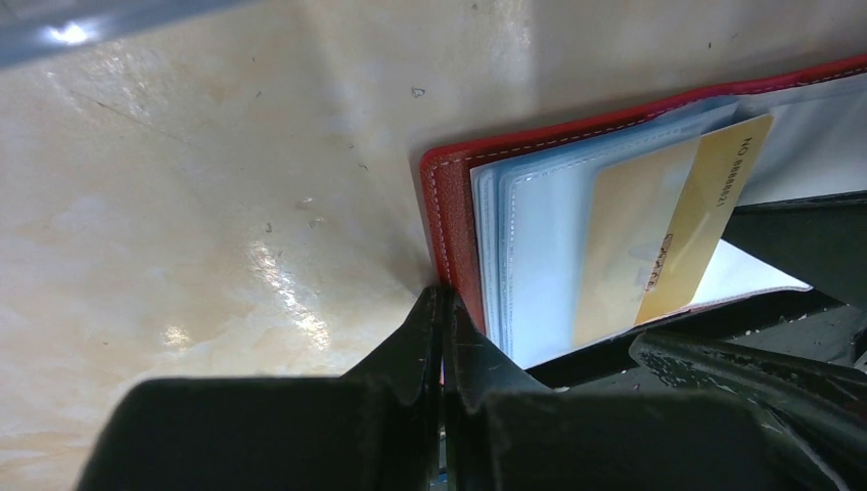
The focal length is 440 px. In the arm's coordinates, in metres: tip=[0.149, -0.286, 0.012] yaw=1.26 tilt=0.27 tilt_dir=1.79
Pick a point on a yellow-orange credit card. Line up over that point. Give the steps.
Yellow-orange credit card: pixel (730, 147)
Going straight down, the gripper lands at: (439, 297)
Gap right in the image ≈ 0.079 m
Gap up in the image ≈ 0.054 m
Image right, in the arm's axes = (cos(yaw), sin(yaw)) = (cos(1.26), sin(1.26)) = (0.306, 0.952)
Image up, in the arm's axes = (-sin(yaw), cos(yaw)) = (-0.952, 0.306)
Move = gap right × image right + gap up × image up = 0.079 × (0.306, 0.952) + 0.054 × (-0.952, 0.306) = (-0.027, 0.092) m
Goal = tip + move = (0.149, -0.286) + (-0.027, 0.092) = (0.122, -0.194) m
Distance to move = √((-0.027)² + 0.092²) = 0.096 m
Already lined up (within 0.02 m)? 0.096 ≥ 0.02, so no
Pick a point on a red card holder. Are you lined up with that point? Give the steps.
Red card holder: pixel (450, 161)
Going straight down, the gripper lands at: (439, 297)
Gap right in the image ≈ 0.001 m
Gap up in the image ≈ 0.056 m
Image right, in the arm's axes = (cos(yaw), sin(yaw)) = (cos(1.26), sin(1.26)) = (0.306, 0.952)
Image up, in the arm's axes = (-sin(yaw), cos(yaw)) = (-0.952, 0.306)
Move = gap right × image right + gap up × image up = 0.001 × (0.306, 0.952) + 0.056 × (-0.952, 0.306) = (-0.053, 0.018) m
Goal = tip + move = (0.149, -0.286) + (-0.053, 0.018) = (0.096, -0.268) m
Distance to move = √((-0.053)² + 0.018²) = 0.056 m
Lined up (within 0.02 m)? 0.056 ≥ 0.02, so no
